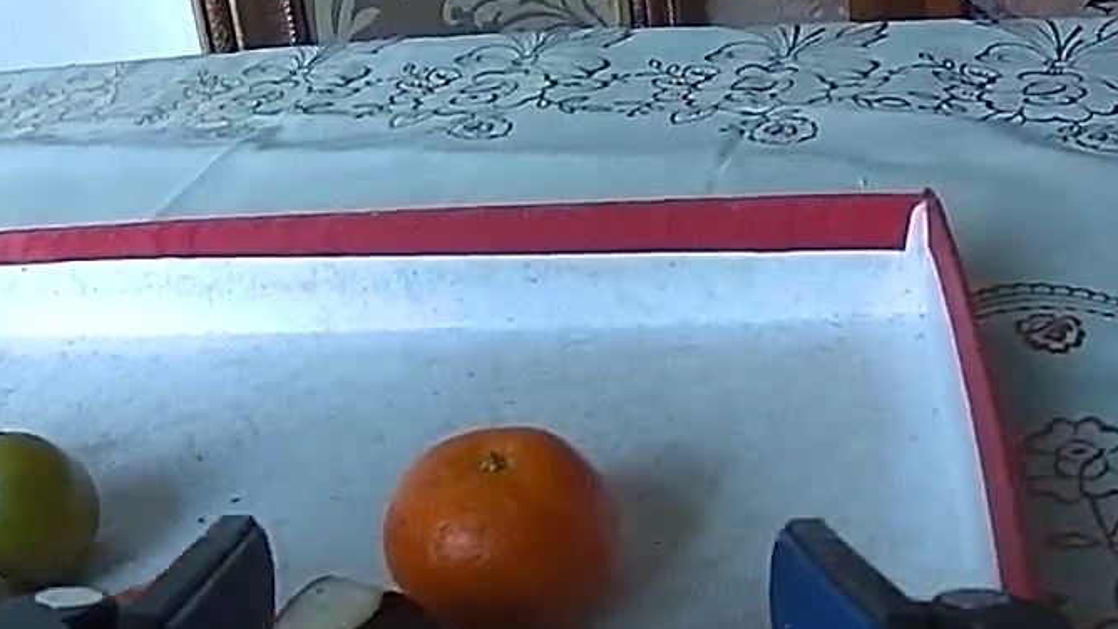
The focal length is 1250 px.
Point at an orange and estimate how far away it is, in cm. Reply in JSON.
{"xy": [496, 532], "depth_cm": 21.3}
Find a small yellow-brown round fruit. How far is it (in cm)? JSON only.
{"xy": [22, 502], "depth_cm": 24.9}
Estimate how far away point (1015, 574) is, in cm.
18.5
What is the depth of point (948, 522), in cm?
23.6
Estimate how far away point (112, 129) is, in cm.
56.6
